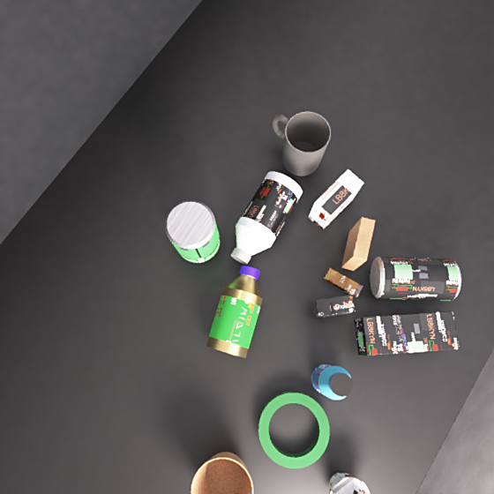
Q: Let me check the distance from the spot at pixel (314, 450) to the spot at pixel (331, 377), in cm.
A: 14.3 cm
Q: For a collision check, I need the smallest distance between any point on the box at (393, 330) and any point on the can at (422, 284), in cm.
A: 1.8 cm
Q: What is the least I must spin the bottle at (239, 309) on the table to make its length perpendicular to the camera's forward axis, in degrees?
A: 73°
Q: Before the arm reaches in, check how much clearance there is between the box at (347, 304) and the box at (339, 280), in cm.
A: 0.7 cm
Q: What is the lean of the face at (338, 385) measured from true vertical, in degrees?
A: 90°
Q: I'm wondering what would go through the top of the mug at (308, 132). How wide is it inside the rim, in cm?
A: 6.8 cm
